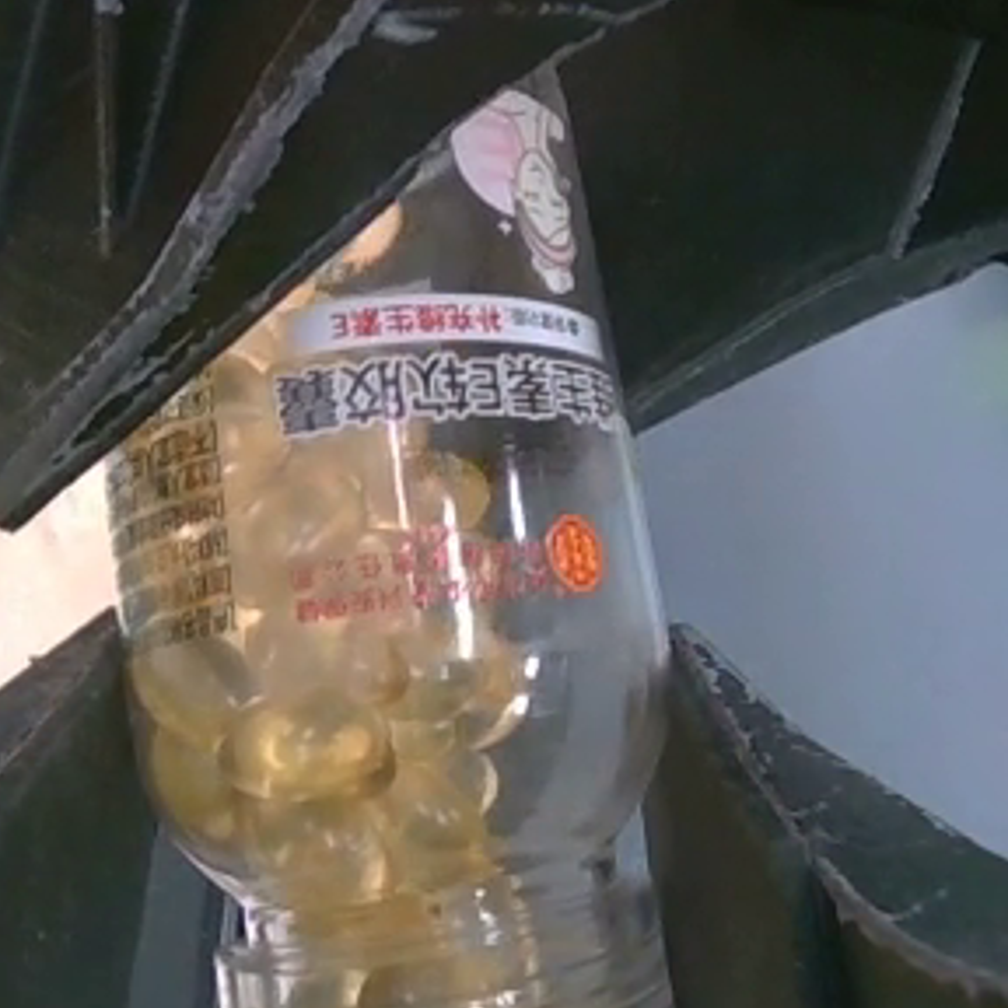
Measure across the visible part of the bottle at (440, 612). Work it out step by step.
Real size ≈ 4.5 cm
Opposite edges: (130, 667), (651, 576)
Size in pixels = √((651 - 130)² + (667 - 576)²) = 529 px
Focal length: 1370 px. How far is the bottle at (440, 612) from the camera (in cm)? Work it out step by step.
Distance = focal length × real size / size in pixels = 1370 × 4.5 / 529 = 11.7 cm
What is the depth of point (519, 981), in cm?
10.3
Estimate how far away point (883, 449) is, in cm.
59.8
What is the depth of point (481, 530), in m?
0.110
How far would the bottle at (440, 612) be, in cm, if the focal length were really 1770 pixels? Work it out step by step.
Distance = focal length × real size / size in pixels = 1770 × 4.5 / 529 = 15.1 cm
